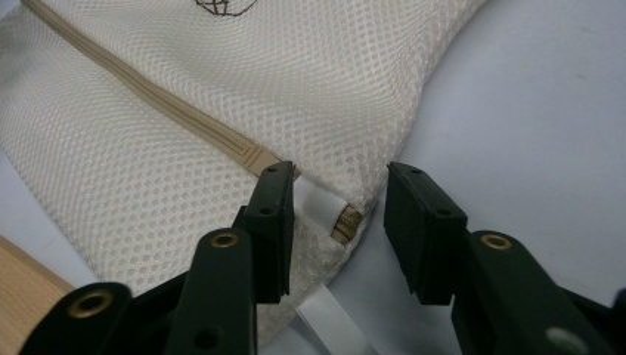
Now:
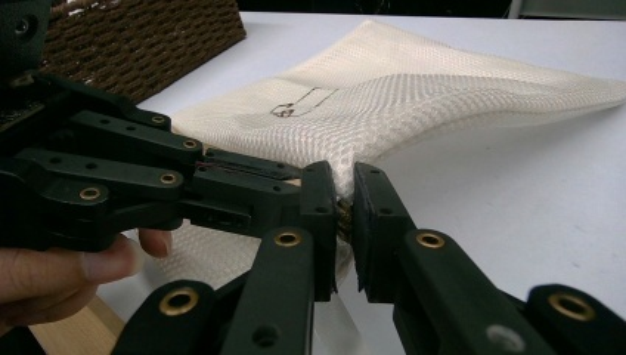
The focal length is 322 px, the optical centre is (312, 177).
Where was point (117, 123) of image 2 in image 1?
moved
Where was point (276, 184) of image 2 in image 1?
moved
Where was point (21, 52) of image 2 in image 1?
moved
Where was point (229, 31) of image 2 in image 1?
out of view
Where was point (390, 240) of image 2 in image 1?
on the gripper
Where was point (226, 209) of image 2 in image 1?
moved
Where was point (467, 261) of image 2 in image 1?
on the gripper
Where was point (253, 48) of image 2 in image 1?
out of view
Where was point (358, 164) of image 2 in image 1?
moved
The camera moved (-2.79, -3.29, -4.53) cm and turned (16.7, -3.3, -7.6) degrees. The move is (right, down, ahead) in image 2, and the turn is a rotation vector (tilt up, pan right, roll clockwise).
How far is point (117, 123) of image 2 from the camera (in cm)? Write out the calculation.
Match in image 1: it moved, so can't triangulate
Depth by eye ≈ 13.0 cm
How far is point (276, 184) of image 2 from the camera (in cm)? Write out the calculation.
Match in image 1: it moved, so can't triangulate
Depth by eye ≈ 9.9 cm
